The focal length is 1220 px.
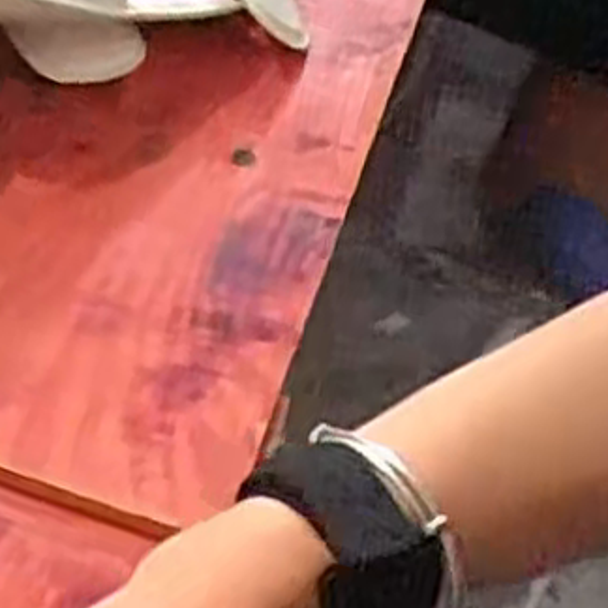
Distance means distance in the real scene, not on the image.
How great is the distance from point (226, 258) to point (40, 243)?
0.098 metres

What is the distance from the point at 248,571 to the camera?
0.309 m

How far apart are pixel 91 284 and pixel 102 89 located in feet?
0.458

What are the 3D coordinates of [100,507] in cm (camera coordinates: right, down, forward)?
(-9.1, 9.0, 55.9)

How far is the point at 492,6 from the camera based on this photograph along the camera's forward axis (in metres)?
1.056

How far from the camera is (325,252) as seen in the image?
65.9cm

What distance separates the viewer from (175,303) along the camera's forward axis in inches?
24.89

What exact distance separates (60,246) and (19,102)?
0.318 ft

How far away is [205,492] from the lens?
0.571 m

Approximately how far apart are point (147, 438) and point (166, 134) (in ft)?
0.666

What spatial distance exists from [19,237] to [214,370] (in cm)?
12.6

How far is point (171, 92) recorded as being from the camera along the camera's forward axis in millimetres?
711

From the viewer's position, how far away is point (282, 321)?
0.630 metres

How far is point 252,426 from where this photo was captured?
0.602 metres

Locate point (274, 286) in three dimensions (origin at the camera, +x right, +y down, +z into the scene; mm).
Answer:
(-15, -10, 641)

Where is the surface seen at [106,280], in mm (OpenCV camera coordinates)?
(-102, -12, 626)

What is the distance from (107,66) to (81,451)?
9.86 inches

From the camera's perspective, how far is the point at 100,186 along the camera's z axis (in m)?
0.669
